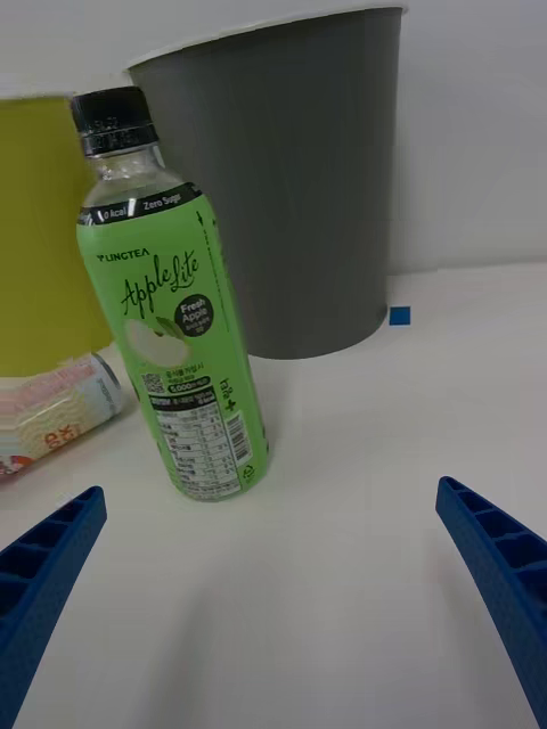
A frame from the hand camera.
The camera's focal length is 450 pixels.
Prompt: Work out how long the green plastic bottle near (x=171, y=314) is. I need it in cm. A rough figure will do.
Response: I make the green plastic bottle near (x=171, y=314) about 20 cm.

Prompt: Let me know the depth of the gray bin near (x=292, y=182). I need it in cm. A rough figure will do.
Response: It's about 29 cm away.

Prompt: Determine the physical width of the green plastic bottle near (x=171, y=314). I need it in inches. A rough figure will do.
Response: 2 in

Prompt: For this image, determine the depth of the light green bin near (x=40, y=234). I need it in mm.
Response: Maybe 389 mm.

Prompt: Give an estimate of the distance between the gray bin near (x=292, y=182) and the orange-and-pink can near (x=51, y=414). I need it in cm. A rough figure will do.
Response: Around 23 cm.

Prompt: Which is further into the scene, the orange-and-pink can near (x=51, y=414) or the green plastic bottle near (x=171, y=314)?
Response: The more distant is the orange-and-pink can.

